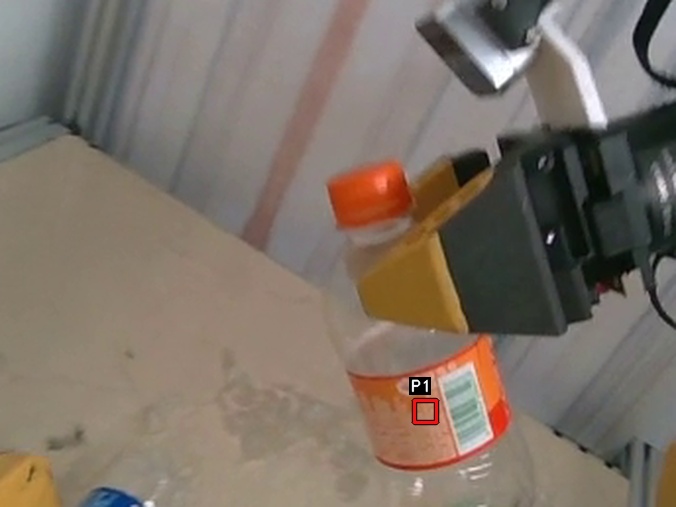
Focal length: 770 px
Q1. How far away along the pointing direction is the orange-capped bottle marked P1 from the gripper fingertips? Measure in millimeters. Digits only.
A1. 154

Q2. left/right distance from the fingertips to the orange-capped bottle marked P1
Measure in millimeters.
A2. right by 29

